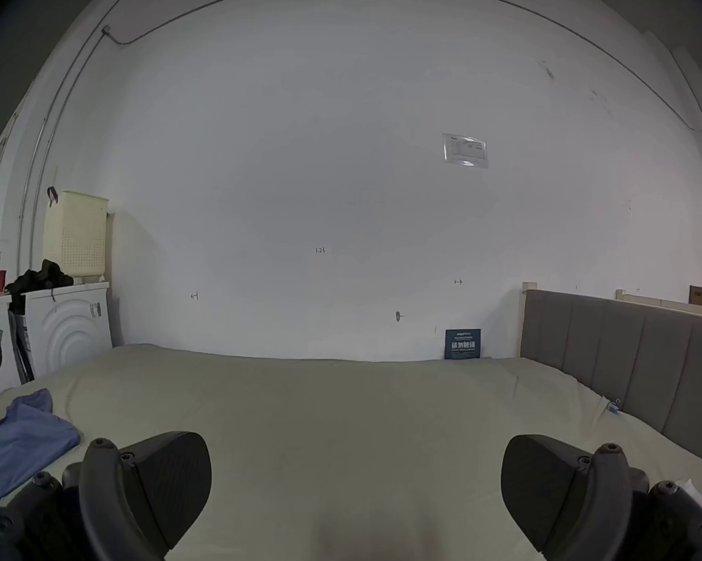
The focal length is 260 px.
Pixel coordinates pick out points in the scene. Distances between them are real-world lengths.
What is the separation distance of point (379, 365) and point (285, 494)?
70.5cm

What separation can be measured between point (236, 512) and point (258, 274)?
97.0 centimetres

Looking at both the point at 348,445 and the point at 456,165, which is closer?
the point at 348,445

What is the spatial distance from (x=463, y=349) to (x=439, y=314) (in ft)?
0.684

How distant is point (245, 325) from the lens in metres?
1.130

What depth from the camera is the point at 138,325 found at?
1.164 meters

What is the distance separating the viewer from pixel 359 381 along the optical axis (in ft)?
2.692

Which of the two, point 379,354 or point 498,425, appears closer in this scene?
point 498,425

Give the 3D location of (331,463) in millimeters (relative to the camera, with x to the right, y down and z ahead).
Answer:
(-39, 338, 404)

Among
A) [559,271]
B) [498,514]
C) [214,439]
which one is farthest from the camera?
[559,271]

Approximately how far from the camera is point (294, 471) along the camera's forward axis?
375 millimetres

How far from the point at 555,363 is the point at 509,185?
83.9cm

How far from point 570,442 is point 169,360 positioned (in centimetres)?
138.0

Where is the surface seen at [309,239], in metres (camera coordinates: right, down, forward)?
(-0.179, -0.180, 1.115)

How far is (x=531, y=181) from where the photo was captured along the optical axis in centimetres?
106.2

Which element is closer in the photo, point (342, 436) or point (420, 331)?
point (342, 436)

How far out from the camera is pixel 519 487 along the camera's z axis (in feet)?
0.184

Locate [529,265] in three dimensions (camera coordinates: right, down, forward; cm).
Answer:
(85.7, -9.3, 106.9)

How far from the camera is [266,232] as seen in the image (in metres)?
1.122

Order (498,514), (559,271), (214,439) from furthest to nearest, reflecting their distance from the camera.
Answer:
1. (559,271)
2. (214,439)
3. (498,514)

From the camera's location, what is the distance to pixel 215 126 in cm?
112.7

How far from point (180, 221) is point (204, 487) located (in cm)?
140.8

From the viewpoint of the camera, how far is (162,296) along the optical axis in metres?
1.153
